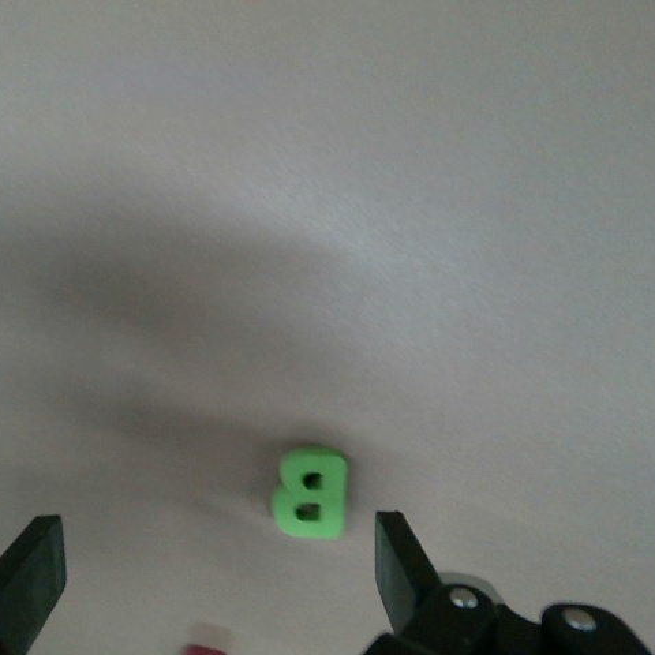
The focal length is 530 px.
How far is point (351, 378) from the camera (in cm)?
18.7
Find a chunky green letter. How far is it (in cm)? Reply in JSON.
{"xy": [309, 505], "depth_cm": 19.0}
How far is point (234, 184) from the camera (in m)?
0.178
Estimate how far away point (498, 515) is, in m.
0.193
